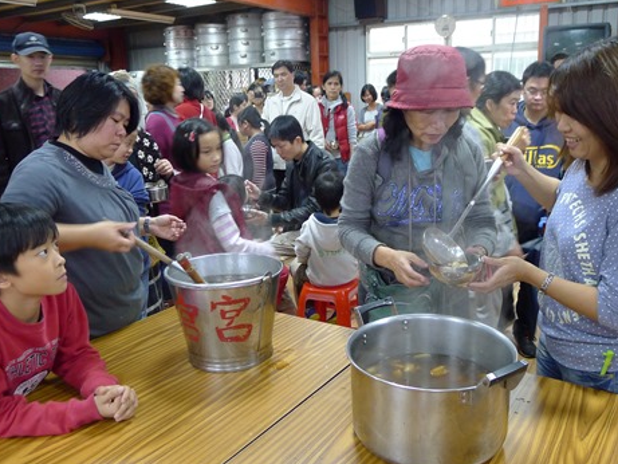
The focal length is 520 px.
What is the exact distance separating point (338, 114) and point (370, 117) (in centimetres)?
149

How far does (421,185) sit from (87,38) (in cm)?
1213

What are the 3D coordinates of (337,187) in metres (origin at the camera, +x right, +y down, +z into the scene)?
(0.16, -0.25, 2.94)

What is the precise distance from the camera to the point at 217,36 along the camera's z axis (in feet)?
30.3

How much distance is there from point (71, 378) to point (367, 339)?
72cm

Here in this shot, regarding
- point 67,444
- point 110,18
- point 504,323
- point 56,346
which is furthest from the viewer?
point 110,18

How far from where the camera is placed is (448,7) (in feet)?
25.8

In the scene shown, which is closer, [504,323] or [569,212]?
[569,212]

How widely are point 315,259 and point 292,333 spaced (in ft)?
4.54

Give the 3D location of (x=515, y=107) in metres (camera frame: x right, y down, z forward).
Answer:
(1.11, -0.67, 2.74)

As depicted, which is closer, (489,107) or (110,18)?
(489,107)

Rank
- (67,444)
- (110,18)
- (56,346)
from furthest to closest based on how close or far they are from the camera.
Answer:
(110,18) → (56,346) → (67,444)

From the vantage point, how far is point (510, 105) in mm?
2707

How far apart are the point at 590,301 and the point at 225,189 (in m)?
1.74

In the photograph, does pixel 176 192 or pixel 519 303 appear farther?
pixel 519 303

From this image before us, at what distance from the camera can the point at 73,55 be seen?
1152cm

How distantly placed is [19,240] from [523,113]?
2.67 m

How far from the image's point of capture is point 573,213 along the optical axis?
121 cm

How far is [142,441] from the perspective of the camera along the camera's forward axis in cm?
107

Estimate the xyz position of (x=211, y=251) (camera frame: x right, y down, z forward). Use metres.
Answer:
(-0.45, 0.09, 2.42)

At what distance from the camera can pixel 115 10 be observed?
9238mm

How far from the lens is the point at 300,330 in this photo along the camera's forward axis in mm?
1578

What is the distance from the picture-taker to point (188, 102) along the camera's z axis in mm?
3869
